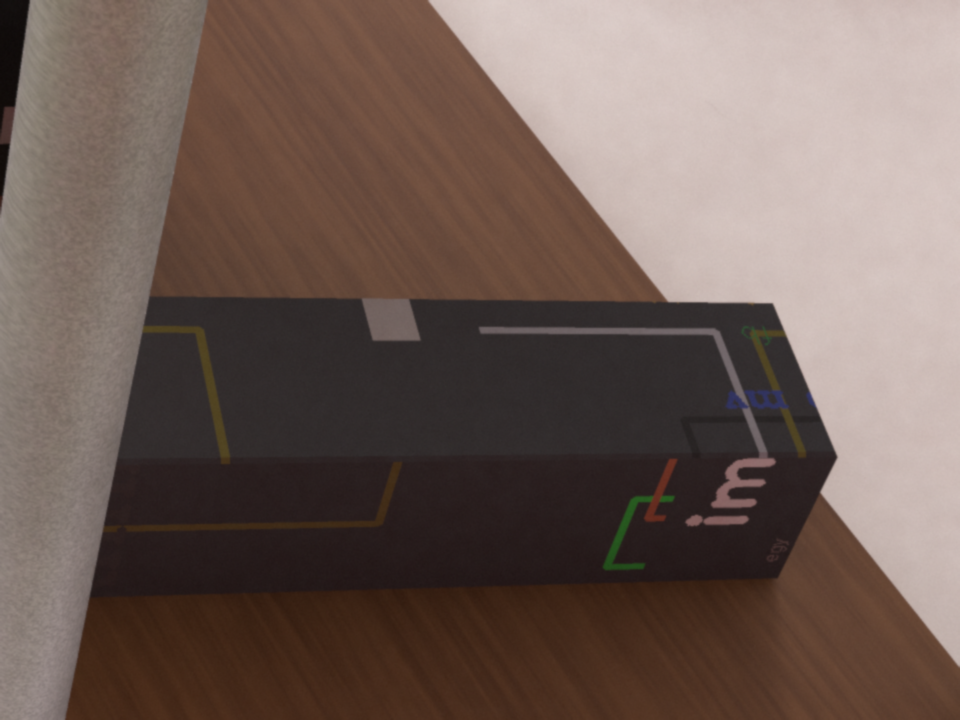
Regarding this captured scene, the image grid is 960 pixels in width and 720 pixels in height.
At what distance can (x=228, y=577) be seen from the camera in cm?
48.3

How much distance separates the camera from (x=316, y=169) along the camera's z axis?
583mm

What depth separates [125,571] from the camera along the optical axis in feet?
1.559

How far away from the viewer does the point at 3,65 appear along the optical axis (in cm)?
50.5

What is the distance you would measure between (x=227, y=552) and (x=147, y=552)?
1.6 centimetres

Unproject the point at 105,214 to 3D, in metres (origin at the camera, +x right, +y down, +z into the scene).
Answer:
(-0.037, -0.014, 0.247)

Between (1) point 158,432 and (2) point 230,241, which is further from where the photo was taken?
(2) point 230,241

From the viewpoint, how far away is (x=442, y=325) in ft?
1.632

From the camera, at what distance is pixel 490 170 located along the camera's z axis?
59.8 centimetres

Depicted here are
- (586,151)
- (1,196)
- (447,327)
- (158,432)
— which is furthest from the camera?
(586,151)

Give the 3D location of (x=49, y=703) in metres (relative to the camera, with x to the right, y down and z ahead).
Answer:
(-0.053, 0.042, 0.305)

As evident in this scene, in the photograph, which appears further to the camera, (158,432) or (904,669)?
(904,669)

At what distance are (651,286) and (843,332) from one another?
5.5 centimetres

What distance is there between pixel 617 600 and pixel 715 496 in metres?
0.031

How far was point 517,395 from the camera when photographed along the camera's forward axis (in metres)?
0.488

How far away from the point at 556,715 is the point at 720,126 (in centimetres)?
21.7

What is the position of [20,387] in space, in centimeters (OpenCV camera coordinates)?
(-4.9, 0.3, 26.4)

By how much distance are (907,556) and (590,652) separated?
95mm

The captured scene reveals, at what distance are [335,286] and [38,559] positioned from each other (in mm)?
277

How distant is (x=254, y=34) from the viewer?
2.013 ft

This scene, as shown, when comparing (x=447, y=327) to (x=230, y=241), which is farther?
(x=230, y=241)

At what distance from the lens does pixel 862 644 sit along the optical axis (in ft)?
1.700

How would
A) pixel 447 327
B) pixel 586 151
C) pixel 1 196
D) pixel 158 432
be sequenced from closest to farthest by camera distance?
1. pixel 158 432
2. pixel 447 327
3. pixel 1 196
4. pixel 586 151
